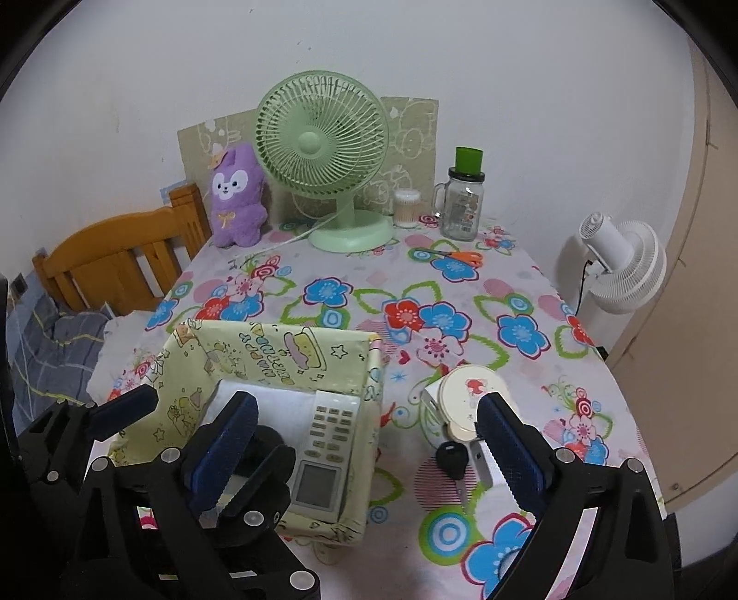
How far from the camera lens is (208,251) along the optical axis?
55.4 centimetres

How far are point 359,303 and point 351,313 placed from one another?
24mm

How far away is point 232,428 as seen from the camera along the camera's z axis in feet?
0.28

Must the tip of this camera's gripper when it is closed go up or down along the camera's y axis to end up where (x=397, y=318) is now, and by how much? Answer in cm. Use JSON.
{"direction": "up", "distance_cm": 3.3}

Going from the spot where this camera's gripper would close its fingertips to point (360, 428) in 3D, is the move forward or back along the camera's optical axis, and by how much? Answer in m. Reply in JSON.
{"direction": "forward", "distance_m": 0.037}

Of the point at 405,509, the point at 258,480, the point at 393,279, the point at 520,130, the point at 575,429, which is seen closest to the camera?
the point at 258,480

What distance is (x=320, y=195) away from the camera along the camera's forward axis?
434mm

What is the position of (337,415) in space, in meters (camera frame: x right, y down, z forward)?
(-0.026, 0.088, 0.241)

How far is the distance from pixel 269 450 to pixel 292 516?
116 mm

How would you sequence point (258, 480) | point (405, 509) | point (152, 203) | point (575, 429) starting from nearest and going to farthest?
point (258, 480) < point (405, 509) < point (575, 429) < point (152, 203)

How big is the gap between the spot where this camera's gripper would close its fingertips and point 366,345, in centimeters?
9.5

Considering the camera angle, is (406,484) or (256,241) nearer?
(406,484)

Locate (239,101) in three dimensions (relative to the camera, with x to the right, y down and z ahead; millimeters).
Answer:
(-271, -457, 431)

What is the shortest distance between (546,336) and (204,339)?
0.42 m

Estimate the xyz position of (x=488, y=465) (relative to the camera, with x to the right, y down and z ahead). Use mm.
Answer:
(102, 125, 199)

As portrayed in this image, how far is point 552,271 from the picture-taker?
0.76 metres

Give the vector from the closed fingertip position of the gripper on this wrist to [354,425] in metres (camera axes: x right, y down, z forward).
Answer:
(-0.012, 0.058, 0.105)

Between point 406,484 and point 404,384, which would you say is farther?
point 404,384

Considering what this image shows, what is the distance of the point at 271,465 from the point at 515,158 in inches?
29.00

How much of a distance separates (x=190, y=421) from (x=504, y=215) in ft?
2.51

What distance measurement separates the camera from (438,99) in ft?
1.51

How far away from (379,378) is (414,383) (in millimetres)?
114

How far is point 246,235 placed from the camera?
0.54 metres

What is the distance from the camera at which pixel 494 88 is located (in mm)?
425

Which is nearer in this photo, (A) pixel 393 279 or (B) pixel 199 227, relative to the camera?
(A) pixel 393 279

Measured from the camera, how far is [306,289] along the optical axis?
431 mm

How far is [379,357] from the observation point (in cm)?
20.6
